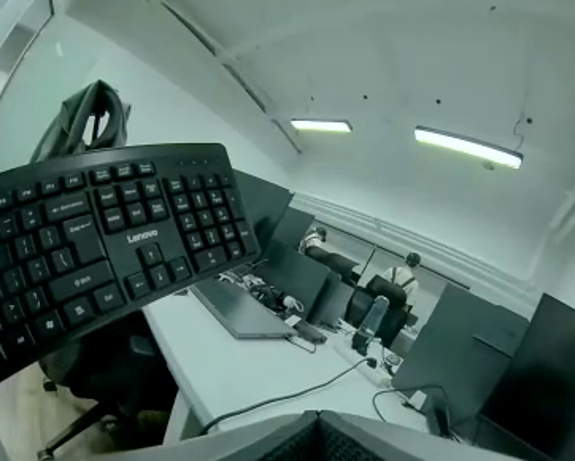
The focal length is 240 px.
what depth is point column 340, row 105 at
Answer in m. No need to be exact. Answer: 3.91 meters.
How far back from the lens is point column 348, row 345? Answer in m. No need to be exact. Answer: 0.77 meters.
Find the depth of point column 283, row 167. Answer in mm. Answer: 5496 millimeters.
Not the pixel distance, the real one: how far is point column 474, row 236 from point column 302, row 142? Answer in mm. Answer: 3986 millimeters.
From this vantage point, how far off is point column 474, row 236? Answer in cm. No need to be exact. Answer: 279 centimeters.
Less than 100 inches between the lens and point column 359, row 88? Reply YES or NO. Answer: NO.
